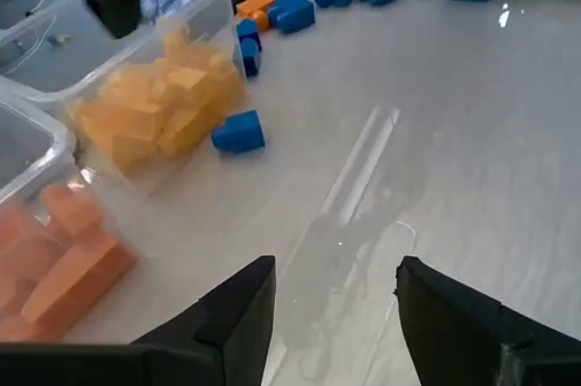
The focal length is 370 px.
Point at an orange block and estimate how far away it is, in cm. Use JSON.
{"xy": [75, 213], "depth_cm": 30.8}
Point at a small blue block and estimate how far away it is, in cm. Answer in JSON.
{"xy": [246, 29], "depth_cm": 55.6}
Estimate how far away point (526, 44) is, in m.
0.475
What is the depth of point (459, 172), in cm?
37.3
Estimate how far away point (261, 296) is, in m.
0.085
